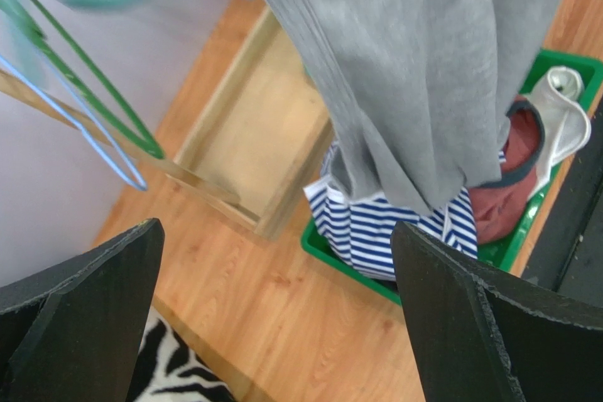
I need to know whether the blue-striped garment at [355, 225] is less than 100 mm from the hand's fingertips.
No

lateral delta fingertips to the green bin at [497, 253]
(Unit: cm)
Close to 26.4 cm to the right.

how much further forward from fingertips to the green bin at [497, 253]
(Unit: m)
Roughly 0.167 m ahead of the tips.

